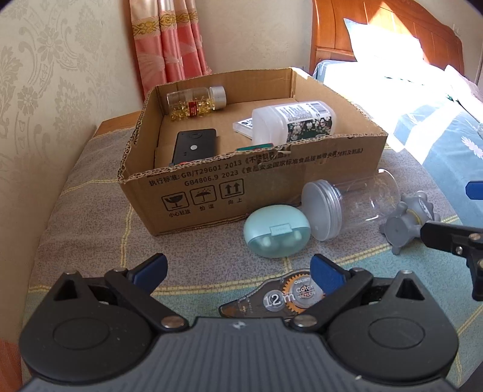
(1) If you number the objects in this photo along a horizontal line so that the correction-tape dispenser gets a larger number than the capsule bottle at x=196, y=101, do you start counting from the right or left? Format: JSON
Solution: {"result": "left"}
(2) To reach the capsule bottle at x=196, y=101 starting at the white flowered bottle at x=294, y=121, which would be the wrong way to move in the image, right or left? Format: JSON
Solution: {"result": "right"}
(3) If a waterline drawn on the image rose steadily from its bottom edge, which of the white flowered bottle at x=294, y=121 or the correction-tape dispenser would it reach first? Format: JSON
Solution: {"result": "the correction-tape dispenser"}
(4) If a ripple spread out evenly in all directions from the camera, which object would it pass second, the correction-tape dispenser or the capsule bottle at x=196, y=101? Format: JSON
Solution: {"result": "the capsule bottle"}
